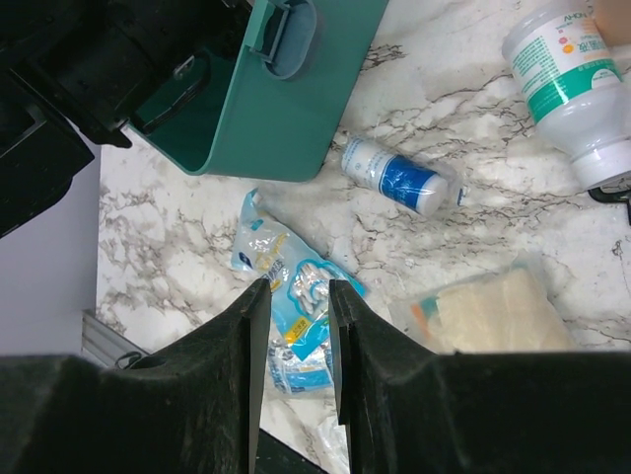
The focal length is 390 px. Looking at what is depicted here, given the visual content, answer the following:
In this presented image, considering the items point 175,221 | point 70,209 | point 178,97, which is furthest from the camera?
point 70,209

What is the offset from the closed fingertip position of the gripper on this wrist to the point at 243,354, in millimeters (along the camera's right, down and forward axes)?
(-11, 9, -59)

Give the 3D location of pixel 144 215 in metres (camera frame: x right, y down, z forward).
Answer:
(-0.251, -0.034, 0.562)

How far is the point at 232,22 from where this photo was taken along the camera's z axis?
9.85 inches

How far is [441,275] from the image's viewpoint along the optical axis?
0.290 metres

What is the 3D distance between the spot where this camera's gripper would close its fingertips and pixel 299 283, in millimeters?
201

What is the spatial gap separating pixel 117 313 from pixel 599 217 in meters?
0.649

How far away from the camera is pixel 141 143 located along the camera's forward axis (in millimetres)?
563

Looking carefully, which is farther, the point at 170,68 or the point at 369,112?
the point at 369,112

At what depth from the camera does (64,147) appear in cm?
22.0

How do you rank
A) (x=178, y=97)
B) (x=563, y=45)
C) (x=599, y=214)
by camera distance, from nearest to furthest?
(x=563, y=45) → (x=599, y=214) → (x=178, y=97)

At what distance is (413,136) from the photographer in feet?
0.985

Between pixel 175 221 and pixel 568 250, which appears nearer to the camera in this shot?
pixel 568 250

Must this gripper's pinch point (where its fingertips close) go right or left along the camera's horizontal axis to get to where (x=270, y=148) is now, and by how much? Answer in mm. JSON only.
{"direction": "left", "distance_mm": 28}

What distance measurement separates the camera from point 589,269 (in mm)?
233

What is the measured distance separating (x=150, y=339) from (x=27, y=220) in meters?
0.369

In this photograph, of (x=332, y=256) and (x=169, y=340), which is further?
(x=169, y=340)

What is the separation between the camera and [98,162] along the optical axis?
67.1 cm

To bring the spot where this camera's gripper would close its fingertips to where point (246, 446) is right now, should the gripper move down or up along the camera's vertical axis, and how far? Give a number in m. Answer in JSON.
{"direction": "down", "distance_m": 0.033}

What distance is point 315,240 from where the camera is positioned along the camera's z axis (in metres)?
0.365

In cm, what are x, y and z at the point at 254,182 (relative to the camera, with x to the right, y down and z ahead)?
(-6.6, -6.0, 41.4)

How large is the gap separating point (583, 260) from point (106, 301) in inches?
26.51

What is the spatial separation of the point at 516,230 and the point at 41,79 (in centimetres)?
29.7

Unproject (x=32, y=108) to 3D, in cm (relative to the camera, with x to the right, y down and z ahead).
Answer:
(-15.2, -7.0, 20.4)

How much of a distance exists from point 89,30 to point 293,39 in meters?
0.114

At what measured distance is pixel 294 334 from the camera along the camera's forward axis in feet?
1.173

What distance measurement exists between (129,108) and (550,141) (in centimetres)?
25.1
